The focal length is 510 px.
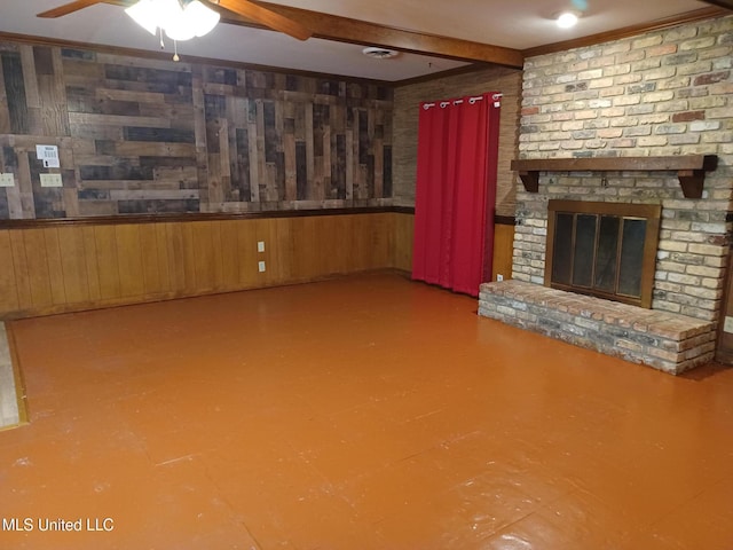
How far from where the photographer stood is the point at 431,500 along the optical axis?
2074 millimetres

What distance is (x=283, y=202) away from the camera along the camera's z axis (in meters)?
5.83

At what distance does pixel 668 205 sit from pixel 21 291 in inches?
210

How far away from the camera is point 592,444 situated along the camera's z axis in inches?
99.0

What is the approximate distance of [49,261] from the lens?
458 cm

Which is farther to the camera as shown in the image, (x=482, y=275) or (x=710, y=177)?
(x=482, y=275)

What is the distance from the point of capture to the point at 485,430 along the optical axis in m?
2.64

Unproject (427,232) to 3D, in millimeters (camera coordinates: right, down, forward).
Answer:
(704, -494, 5871)

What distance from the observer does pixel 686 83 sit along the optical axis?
139 inches

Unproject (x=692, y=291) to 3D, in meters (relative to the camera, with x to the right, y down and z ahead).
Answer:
(2.32, 0.12, 3.64)

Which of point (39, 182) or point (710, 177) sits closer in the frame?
point (710, 177)

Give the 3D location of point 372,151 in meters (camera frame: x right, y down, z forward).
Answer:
(0.08, -1.54, 6.39)

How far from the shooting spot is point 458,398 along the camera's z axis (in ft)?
9.84

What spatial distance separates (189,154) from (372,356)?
9.76 ft

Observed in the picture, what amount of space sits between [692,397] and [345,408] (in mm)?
2065

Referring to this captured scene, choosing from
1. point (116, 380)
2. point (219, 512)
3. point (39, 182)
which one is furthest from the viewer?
point (39, 182)

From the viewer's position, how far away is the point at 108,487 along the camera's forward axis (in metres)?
2.14

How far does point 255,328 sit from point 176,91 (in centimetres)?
252

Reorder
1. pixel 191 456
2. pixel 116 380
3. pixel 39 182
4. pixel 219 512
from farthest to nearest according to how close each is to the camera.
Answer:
1. pixel 39 182
2. pixel 116 380
3. pixel 191 456
4. pixel 219 512

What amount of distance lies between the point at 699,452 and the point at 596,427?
1.49 feet

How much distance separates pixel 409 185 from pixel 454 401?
3936mm

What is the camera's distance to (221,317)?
4605mm

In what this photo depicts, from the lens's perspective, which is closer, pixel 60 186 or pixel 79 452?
pixel 79 452
